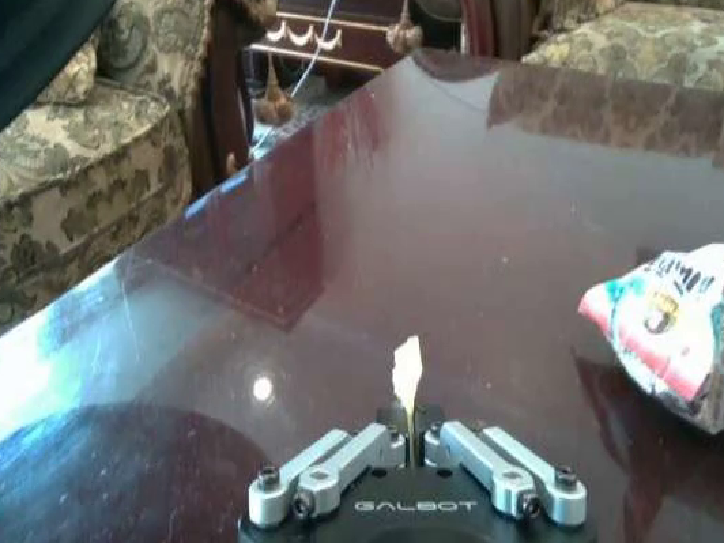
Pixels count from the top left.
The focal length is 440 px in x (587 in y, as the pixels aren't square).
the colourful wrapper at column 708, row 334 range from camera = 18.5 centimeters.
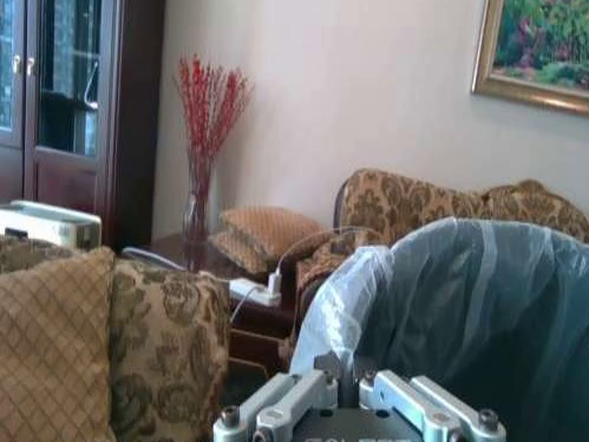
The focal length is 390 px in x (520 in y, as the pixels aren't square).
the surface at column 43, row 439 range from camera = 66.5 centimeters.
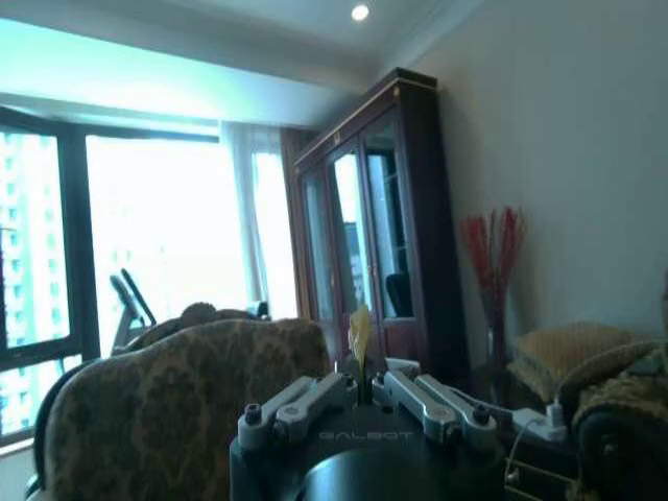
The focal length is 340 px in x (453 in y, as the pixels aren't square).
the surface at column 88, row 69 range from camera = 228.8 centimeters.
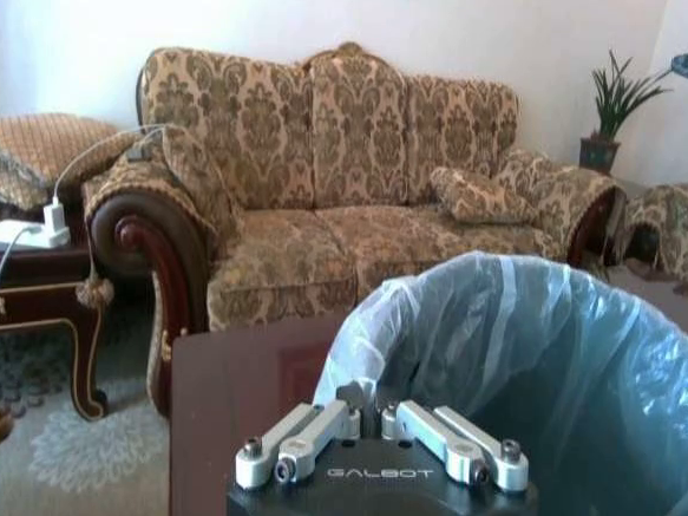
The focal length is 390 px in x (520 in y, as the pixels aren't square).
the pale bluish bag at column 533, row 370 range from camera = 26.2 centimeters.
